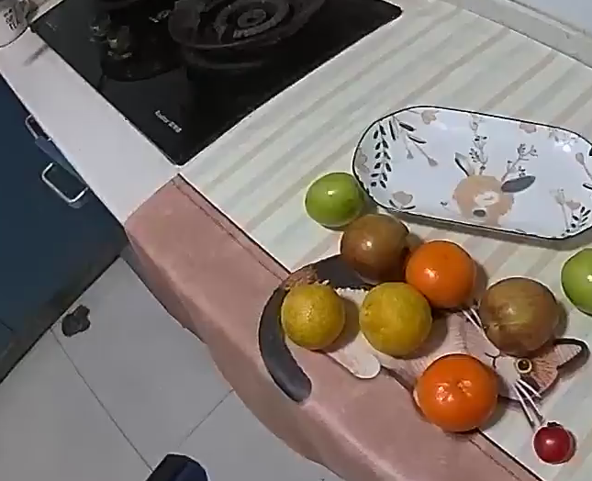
Please report the distance between the lens and the surface at [7, 476]. Answer: Around 139 centimeters
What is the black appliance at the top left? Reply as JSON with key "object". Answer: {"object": "gas stove"}
Please estimate how far the empty oval floral plate at [418, 129] lies from the gas stove at [216, 38]. Answer: Around 38 centimeters
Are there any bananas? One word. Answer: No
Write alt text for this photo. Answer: Assorted round fruits sit on a kitchen counter beside a patterned dish and a black stove.
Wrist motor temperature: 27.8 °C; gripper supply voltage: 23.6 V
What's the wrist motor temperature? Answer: 27.8 °C
